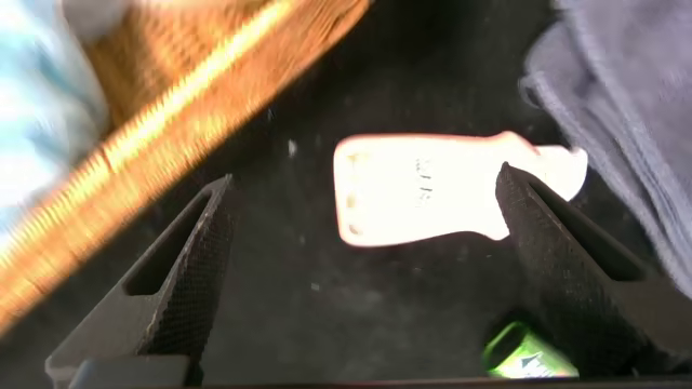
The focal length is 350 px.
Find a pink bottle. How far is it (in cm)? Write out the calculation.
Position in the image: (421, 189)
Edge pixels: (460, 136), (461, 231)
Size in pixels = √((461 − 460)² + (231 − 136)²) = 95 px
Physical size ≈ 4.5 cm
Depth = focal length × physical size ÷ size in pixels = 350 × 4.5 ÷ 95 = 16.6 cm
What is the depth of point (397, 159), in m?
0.158
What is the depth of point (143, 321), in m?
0.068
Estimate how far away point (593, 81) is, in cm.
14.6
